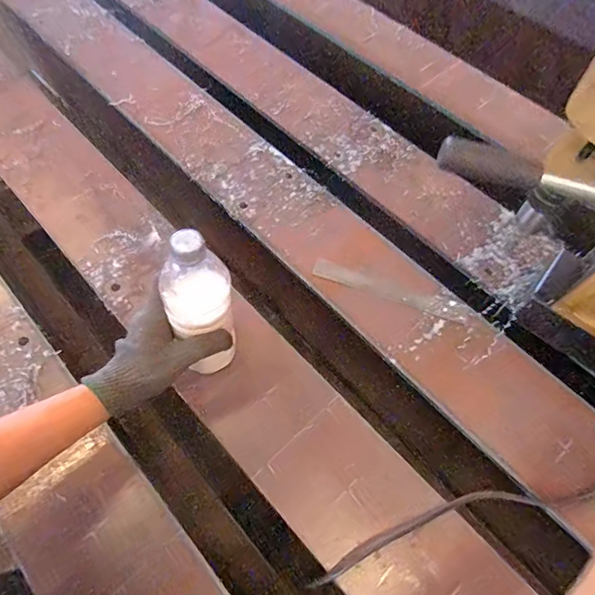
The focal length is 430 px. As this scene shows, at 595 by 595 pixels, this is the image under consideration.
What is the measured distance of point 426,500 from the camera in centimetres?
50.0

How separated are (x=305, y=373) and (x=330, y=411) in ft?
0.189

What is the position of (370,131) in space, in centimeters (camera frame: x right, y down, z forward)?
(13.6, -31.1, 80.6)

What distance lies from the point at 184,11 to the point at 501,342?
95.0 centimetres

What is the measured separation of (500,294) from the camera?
25.57 inches

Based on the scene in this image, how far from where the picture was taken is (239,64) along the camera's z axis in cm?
86.7

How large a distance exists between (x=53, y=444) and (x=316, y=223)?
46.3cm

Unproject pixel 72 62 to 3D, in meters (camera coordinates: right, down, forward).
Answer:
(-0.439, -0.457, 0.839)

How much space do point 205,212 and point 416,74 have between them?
58.1 centimetres

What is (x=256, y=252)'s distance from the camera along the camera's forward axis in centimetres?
67.8

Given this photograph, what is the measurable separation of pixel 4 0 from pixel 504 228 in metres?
1.188

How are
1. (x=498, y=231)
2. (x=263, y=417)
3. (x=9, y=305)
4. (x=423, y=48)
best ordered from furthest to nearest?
(x=423, y=48), (x=498, y=231), (x=9, y=305), (x=263, y=417)

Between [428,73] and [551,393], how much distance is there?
27.65 inches

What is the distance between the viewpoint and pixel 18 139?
739mm

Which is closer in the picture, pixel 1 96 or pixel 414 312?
pixel 414 312

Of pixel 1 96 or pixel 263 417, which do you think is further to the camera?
pixel 1 96

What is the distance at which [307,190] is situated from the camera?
72.4 centimetres

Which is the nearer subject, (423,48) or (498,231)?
(498,231)

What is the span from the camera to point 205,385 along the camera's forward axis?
1.817 ft

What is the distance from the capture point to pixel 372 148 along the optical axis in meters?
0.785

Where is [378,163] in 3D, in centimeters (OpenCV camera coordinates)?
(14.5, -23.9, 76.6)

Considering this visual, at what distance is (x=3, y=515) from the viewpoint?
46.6 centimetres

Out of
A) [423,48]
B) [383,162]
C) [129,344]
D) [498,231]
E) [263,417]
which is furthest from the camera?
[423,48]
